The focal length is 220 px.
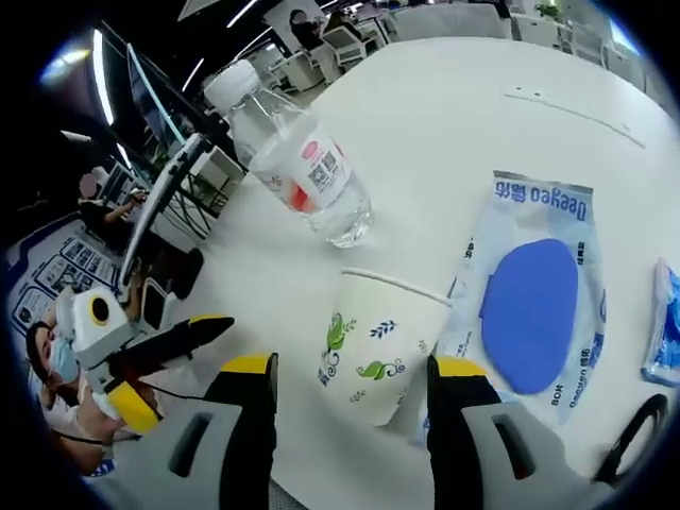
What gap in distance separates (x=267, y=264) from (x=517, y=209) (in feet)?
0.849

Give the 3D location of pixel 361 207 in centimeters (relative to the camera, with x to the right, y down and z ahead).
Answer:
(0.9, -4.1, 18.1)

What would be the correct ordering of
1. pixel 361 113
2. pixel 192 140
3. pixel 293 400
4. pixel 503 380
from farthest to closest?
pixel 361 113 > pixel 192 140 > pixel 293 400 > pixel 503 380

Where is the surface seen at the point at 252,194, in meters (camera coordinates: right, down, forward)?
(-0.169, -0.108, 0.348)

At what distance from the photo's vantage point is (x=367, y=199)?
7.40 inches

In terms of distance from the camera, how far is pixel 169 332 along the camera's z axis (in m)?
0.155

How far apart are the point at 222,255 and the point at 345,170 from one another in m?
0.257

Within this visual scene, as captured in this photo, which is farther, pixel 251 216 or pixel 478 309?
pixel 251 216

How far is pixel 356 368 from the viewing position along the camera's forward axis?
0.325 feet

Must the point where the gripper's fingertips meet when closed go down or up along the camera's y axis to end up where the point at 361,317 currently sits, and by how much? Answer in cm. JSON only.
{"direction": "up", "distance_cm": 2.7}

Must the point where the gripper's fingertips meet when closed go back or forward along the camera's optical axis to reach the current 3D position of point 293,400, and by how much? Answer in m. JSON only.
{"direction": "forward", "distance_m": 0.033}

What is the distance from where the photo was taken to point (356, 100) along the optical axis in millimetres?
363

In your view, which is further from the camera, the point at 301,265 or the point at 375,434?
the point at 301,265

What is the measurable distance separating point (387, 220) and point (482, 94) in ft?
0.918

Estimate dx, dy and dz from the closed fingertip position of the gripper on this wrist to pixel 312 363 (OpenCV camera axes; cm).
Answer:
(-4.3, 3.3, 4.2)

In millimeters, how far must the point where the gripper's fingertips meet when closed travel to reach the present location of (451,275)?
81

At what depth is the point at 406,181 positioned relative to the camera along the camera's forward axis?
8.38 inches

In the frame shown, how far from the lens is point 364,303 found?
10.5 cm

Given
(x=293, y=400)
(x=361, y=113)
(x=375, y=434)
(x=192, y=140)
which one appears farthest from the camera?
(x=361, y=113)

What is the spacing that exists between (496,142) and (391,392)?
256mm

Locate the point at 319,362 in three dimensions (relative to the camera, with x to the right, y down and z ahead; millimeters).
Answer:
(-26, 86, 168)

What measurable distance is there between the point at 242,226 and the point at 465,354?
0.328 meters

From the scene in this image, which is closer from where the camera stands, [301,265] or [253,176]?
[301,265]

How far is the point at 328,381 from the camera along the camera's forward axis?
0.105 m

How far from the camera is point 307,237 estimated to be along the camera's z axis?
23.7 centimetres

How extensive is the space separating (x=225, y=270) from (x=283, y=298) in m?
0.135

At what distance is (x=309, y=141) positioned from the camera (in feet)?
0.389
